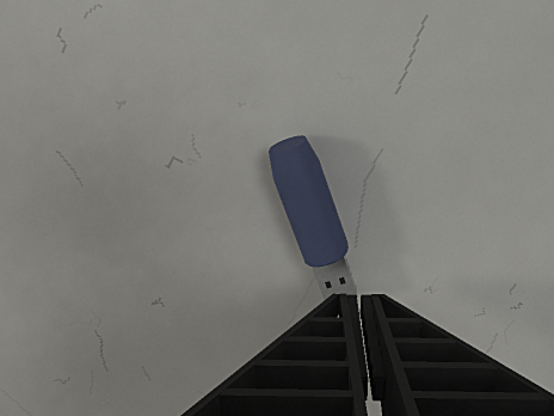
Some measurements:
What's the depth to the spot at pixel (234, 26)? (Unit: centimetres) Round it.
13 cm.
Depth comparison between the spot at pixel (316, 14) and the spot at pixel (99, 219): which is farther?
The spot at pixel (99, 219).
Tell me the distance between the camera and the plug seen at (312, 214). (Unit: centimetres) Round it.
13 cm.
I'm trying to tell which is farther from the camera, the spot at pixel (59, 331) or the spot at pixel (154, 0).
The spot at pixel (59, 331).
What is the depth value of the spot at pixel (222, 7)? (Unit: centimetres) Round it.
13 cm.
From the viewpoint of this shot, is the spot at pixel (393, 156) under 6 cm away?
No.
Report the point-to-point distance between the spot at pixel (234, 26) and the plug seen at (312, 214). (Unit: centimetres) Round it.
4 cm.
